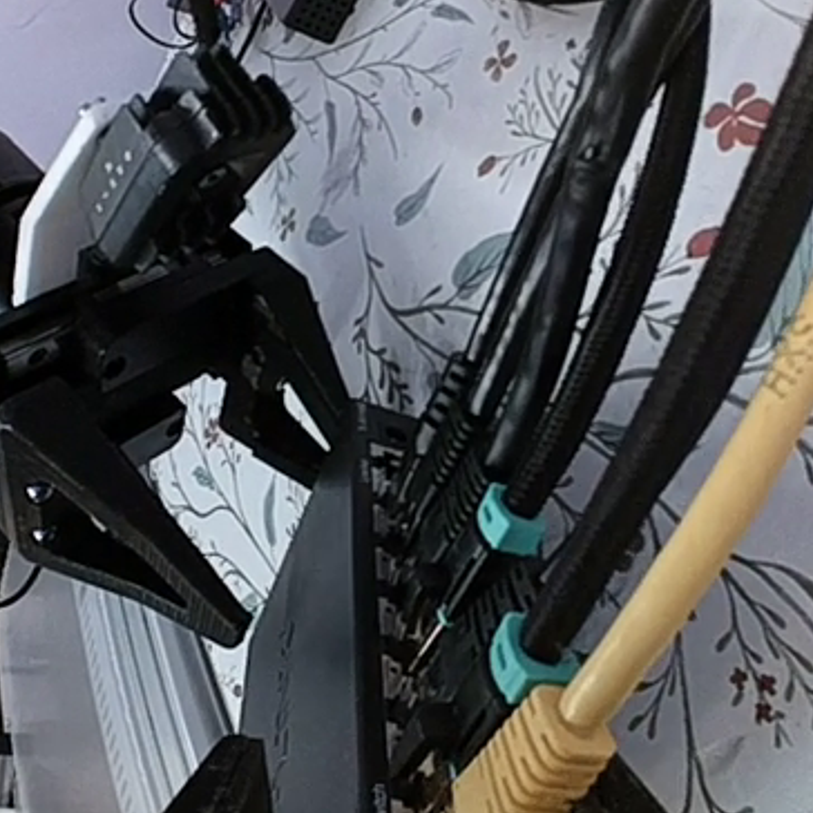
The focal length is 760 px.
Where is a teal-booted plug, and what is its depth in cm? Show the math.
Location: (510, 534)
Edge pixels: (480, 503), (540, 550)
Apparent span = sqrt((540 - 480)^2 + (550 - 503)^2) = 76 px
Physical span: about 1.1 cm
Distance from the camera = focal length * physical span / apparent span = 760 * 1.1 / 76 = 11.0 cm
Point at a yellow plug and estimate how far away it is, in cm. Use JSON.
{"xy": [523, 782], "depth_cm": 7.1}
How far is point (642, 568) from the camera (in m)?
0.150
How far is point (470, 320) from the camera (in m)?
0.212
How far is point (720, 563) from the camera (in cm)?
6.5
